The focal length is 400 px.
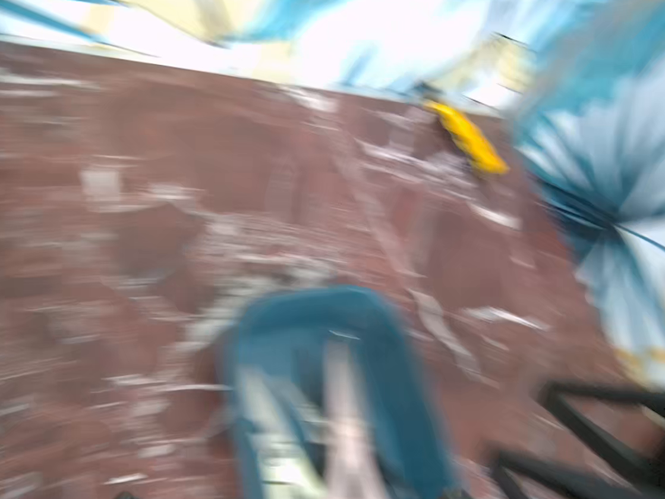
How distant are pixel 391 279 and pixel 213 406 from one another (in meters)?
0.243

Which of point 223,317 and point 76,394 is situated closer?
point 76,394

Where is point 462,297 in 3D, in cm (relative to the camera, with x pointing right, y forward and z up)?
(15.6, 50.7, -5.7)

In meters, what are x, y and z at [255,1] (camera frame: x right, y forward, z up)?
(-0.094, 0.485, 0.272)

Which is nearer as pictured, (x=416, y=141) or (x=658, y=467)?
(x=658, y=467)

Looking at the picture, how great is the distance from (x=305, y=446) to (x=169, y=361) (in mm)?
134

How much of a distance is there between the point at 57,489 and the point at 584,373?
0.588 metres

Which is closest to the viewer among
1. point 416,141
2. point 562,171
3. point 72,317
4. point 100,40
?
point 72,317

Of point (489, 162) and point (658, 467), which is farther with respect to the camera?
point (489, 162)

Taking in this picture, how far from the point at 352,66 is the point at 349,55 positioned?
20 millimetres

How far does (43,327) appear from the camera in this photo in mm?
286

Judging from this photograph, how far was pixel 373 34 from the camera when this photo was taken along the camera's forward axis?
58.0 centimetres

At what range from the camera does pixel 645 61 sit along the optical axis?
2.075 ft

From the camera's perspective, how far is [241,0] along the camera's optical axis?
47.9cm

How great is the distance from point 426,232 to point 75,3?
1.530 ft

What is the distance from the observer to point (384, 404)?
0.377 m

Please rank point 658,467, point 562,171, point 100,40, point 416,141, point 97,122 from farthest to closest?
point 562,171
point 416,141
point 100,40
point 97,122
point 658,467

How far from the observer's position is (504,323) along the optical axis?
1.703ft

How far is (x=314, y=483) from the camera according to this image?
0.305 metres

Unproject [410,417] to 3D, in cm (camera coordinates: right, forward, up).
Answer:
(6.7, 35.2, -13.9)

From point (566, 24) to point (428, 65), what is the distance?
22.0cm

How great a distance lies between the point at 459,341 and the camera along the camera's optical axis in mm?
472

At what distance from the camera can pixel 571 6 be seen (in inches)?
25.95
